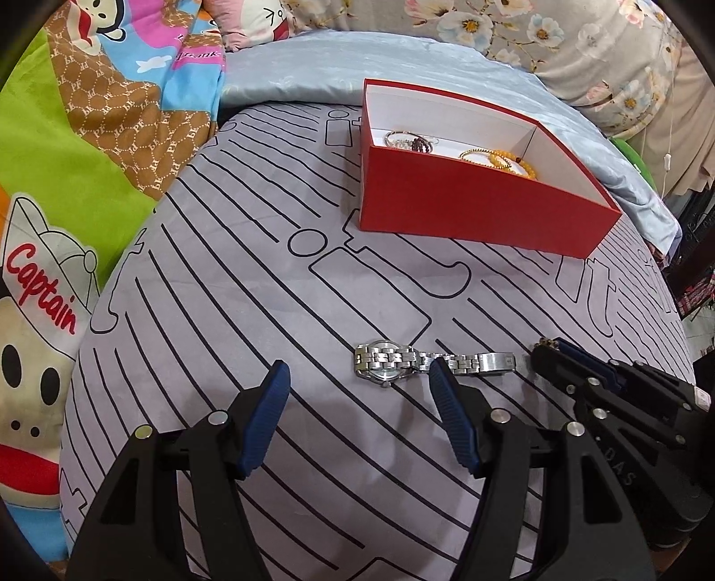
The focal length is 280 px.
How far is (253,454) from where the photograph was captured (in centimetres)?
6.8

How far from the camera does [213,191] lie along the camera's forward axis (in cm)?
19.8

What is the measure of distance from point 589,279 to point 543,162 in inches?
6.31

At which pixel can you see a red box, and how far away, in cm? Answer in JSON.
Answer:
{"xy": [469, 209], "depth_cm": 16.5}

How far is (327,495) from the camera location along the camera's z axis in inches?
3.96

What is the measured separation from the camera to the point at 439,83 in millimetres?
357

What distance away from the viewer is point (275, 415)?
95mm

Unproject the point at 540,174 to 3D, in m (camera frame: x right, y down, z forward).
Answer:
(0.226, -0.144, 0.263)

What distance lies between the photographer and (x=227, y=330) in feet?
0.453

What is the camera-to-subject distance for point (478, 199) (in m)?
0.157

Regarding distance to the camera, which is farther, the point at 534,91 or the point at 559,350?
the point at 534,91

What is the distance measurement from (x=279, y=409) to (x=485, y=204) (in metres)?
0.165

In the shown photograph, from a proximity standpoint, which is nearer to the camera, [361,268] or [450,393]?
[450,393]

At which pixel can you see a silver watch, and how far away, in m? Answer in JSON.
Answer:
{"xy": [402, 362], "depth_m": 0.135}

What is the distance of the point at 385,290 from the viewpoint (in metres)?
0.163

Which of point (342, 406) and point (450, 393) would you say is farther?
point (342, 406)

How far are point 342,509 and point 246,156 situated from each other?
286 mm

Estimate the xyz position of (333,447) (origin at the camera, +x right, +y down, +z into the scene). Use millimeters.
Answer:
(-11, 74, 114)

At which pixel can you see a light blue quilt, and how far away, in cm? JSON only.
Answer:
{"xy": [312, 67], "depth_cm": 34.1}

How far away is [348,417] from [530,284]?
15.8cm

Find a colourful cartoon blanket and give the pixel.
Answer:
[67,178]
